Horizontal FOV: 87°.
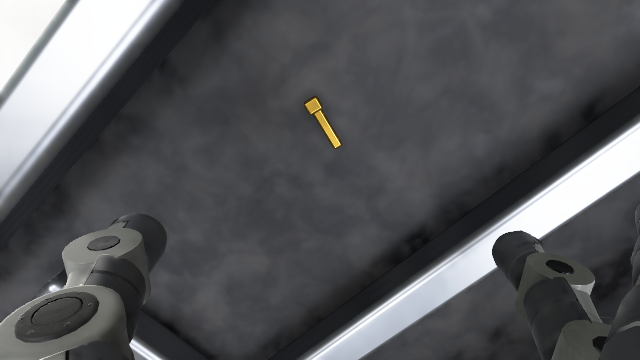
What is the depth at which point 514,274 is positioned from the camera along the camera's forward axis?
0.136 m

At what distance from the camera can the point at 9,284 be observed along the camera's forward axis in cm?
39.6

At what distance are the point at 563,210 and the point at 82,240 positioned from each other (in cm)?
35.4

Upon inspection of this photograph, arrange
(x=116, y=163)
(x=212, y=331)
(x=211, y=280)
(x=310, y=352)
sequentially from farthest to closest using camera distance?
(x=212, y=331), (x=211, y=280), (x=310, y=352), (x=116, y=163)

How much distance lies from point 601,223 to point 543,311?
0.340 meters

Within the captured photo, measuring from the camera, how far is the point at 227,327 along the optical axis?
0.414 metres

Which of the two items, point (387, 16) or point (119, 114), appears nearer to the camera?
point (387, 16)

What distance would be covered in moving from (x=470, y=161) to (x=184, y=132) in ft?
0.942

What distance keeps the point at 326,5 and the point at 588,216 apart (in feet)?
1.132

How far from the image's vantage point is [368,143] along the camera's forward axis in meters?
0.333

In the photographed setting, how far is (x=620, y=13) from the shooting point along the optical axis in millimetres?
292

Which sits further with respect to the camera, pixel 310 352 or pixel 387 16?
pixel 310 352

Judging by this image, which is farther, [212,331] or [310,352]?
[212,331]

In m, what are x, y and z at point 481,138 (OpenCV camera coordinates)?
(0.159, -0.041, 0.330)

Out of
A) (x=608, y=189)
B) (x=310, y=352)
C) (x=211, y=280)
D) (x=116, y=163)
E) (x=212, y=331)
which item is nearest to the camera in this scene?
(x=608, y=189)

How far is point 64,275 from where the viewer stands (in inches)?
13.82

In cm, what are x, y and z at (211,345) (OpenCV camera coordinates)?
(-13.7, 20.9, 42.4)

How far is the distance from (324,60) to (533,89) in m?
0.197

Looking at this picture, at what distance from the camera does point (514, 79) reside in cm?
31.1

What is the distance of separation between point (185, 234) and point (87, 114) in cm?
15.8

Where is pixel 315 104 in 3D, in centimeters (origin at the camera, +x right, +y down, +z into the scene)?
(-0.4, -6.9, 30.8)

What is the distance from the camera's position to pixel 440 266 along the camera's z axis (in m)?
0.324

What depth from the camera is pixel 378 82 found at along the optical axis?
314 mm
